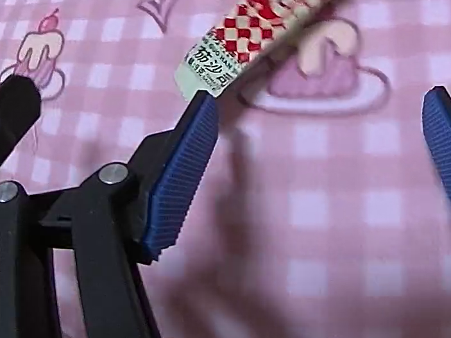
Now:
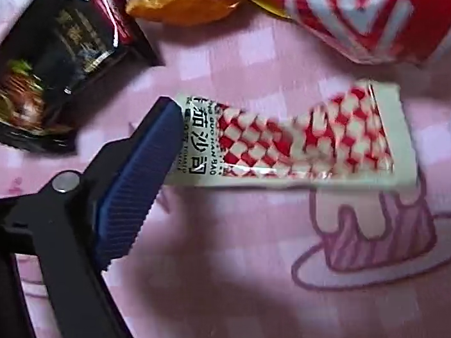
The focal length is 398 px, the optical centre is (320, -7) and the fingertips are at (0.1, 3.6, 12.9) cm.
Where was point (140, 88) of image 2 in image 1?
out of view
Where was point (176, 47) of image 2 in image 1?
out of view
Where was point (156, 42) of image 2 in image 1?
out of view
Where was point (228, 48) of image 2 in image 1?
out of view
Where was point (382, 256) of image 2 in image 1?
[312, 90]
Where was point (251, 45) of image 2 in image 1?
out of view
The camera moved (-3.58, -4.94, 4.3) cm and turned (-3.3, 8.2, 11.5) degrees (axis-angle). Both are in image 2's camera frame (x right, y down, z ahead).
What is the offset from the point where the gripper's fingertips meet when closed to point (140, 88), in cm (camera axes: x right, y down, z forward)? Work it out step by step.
Match in image 1: out of view, so can't triangulate
Depth by eye ≈ 13.4 cm
Right of the camera ≈ -6.7 cm
Down from the camera ≈ 3.5 cm
From the fingertips = (right, down, depth) - fingertips = (-6.7, 3.5, 13.4) - (0.1, 3.6, 12.9) = (-6.8, -0.1, 0.5) cm
If I closed now, would that point be between the fingertips? no
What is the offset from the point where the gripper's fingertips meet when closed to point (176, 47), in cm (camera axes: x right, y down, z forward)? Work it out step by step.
Match in image 1: out of view, so can't triangulate
Depth by eye ≈ 14.1 cm
Right of the camera ≈ -5.4 cm
Down from the camera ≈ 2.1 cm
From the fingertips = (right, down, depth) - fingertips = (-5.4, 2.1, 14.1) - (0.1, 3.6, 12.9) = (-5.5, -1.5, 1.2) cm
If I closed now, would that point be between the fingertips? no
